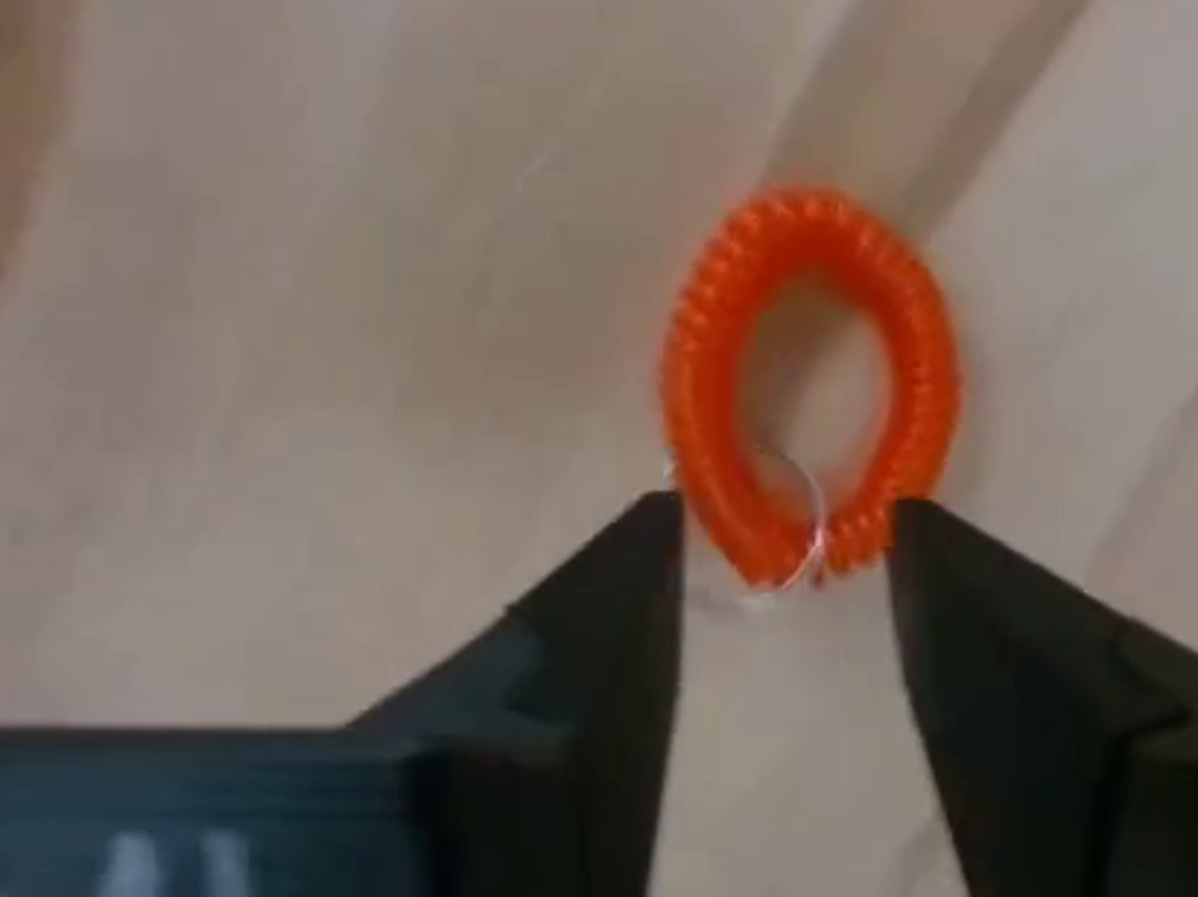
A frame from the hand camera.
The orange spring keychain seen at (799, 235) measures 0.04 m across.
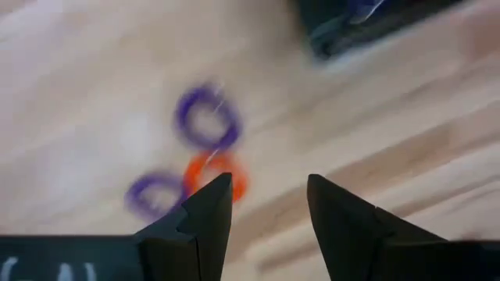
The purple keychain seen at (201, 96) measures 0.06 m across.
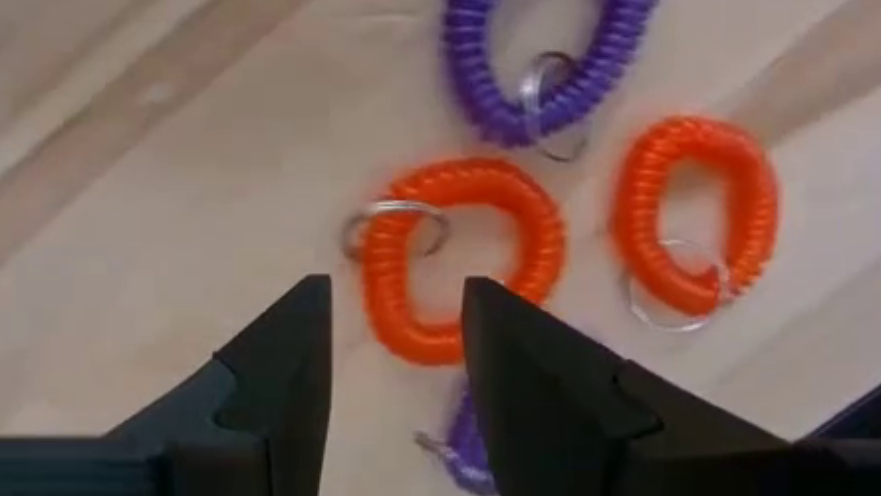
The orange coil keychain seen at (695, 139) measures 0.05 m across.
